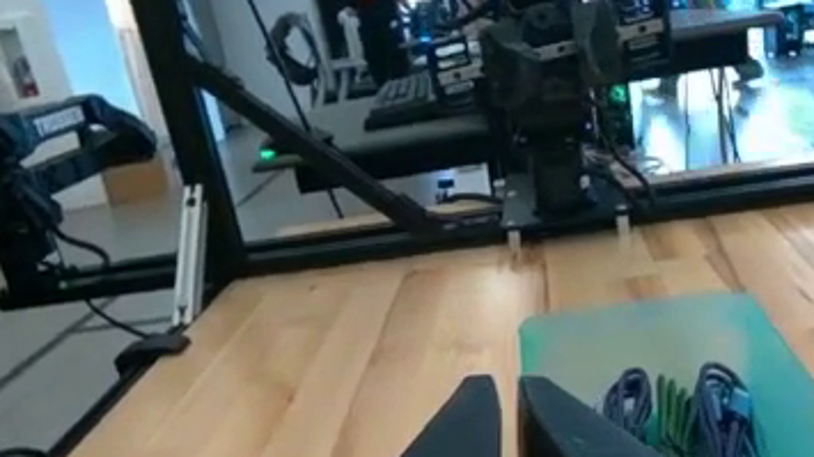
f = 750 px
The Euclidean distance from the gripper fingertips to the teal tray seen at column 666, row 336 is 33.3 cm.
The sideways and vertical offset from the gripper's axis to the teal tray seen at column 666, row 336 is 11.4 cm to the right and 12.5 cm down.
